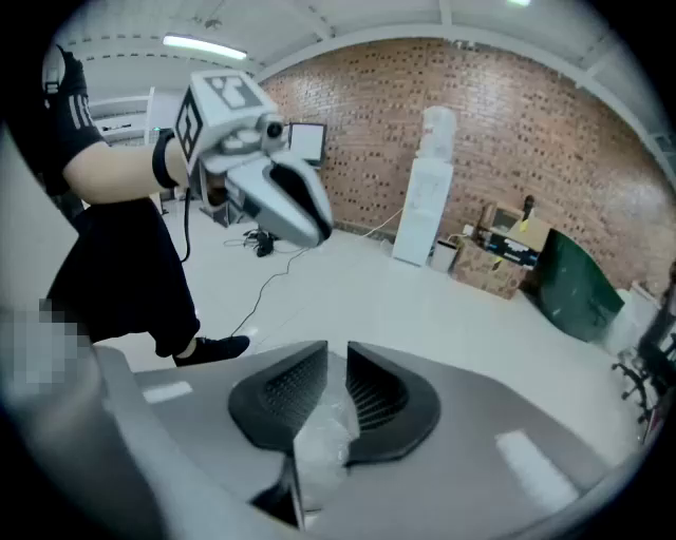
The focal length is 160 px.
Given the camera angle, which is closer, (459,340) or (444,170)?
(459,340)

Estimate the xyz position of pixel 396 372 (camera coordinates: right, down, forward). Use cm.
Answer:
(2.7, 5.1, 6.3)

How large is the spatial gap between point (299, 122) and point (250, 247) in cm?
143.1

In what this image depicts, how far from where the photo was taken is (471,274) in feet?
3.506

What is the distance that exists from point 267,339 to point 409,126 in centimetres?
202.2

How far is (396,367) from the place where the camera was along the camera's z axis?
0.068 m

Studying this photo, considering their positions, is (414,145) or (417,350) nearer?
(417,350)

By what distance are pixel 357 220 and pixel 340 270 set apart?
993mm

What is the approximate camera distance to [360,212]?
1.819 m

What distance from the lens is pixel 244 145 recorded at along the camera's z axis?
0.105m

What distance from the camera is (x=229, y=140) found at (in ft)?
0.321

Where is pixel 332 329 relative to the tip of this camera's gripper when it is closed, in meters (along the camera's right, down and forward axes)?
(-0.019, 0.226, 0.537)

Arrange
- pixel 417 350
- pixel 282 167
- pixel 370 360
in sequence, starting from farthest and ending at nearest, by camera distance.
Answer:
pixel 417 350 > pixel 282 167 > pixel 370 360

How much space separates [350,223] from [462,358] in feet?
5.617

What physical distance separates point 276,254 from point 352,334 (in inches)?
34.27

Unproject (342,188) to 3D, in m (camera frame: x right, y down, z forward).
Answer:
(0.053, -0.913, 1.814)

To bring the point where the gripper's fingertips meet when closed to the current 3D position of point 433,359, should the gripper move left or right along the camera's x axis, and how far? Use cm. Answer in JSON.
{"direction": "right", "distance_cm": 39.3}

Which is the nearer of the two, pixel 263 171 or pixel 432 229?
pixel 263 171

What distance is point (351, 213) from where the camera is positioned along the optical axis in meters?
1.883

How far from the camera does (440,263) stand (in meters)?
1.219

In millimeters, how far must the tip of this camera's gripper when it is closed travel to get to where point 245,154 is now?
167

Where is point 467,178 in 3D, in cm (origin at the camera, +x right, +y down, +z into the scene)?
(119.5, -79.0, 113.0)

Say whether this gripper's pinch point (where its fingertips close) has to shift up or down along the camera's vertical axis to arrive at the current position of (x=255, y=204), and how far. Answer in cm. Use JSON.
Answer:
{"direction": "up", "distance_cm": 10.3}

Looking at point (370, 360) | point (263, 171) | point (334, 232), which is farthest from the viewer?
point (334, 232)

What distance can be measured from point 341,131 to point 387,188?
874 mm

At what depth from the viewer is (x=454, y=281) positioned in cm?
113.1

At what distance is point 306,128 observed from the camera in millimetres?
1406
